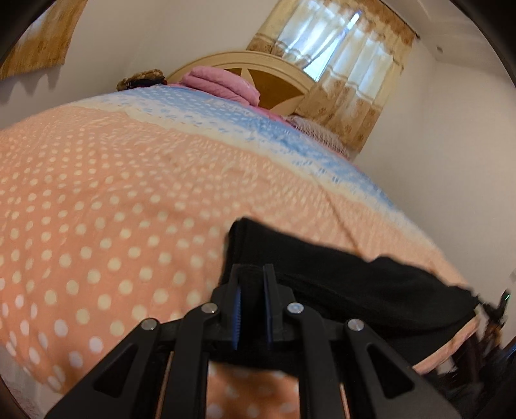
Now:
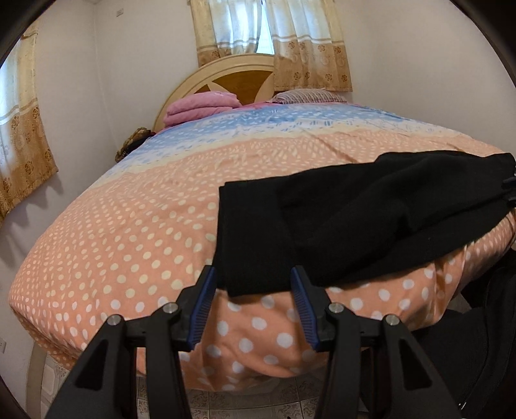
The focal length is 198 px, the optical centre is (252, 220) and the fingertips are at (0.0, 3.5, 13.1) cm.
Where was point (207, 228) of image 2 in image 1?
[208, 270]
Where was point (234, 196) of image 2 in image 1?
[255, 244]
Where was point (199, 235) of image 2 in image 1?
[194, 275]
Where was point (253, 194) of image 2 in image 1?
[275, 251]
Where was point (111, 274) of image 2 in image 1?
[58, 272]
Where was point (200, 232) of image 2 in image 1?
[196, 271]
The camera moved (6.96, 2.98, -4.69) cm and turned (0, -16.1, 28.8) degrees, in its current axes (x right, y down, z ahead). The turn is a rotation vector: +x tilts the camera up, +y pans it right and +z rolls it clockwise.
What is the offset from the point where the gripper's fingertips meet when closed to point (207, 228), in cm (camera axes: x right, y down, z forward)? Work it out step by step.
In image 1: (208, 270)
Lens distortion: small
With the camera's turn undone = (208, 270) rotated by (0, 16.1, -28.8) degrees = (291, 271)
Parallax in x = 291 − 207 = 84 px
Pixels from centre = 291 − 252 = 39 px
Depth = (focal length × move right − pixels from centre × move ahead) ÷ parallax = (198 × 6.96 − 39 × (-4.69)) ÷ 84 = (1378.08 − (-182.91)) ÷ 84 = 1560.99 ÷ 84 = 18.6 cm
Right of the camera = (x − centre x) × depth ÷ focal length = (207 − 252) × 18.6 ÷ 198 = -4.2 cm
Down from the camera = (y − centre y) × depth ÷ focal length = (228 − 220) × 18.6 ÷ 198 = 0.8 cm
From the fingertips = (right, down, depth) − fingertips = (-4.2, 0.8, 18.6) − (0.0, 3.5, 13.1) = (-4.2, -2.7, 5.5) cm
Between the fingers? no
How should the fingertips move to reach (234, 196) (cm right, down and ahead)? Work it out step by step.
In image 1: (255, 244)
Lens distortion: small
With the camera's turn undone = (255, 244) rotated by (0, 16.1, -28.8) degrees = (322, 226)
Parallax in x = 322 − 234 = 88 px
Pixels from centre = 322 − 252 = 70 px
Depth = (focal length × move right − pixels from centre × move ahead) ÷ parallax = (198 × 6.96 − 70 × (-4.69)) ÷ 88 = (1378.08 − (-328.3)) ÷ 88 = 1706.38 ÷ 88 = 19.4 cm
Right of the camera = (x − centre x) × depth ÷ focal length = (234 − 252) × 19.4 ÷ 198 = -1.8 cm
Down from the camera = (y − centre y) × depth ÷ focal length = (196 − 220) × 19.4 ÷ 198 = -2.4 cm
From the fingertips = (right, down, depth) − fingertips = (-1.8, -2.4, 19.4) − (0.0, 3.5, 13.1) = (-1.8, -5.9, 6.3) cm
Between the fingers? no
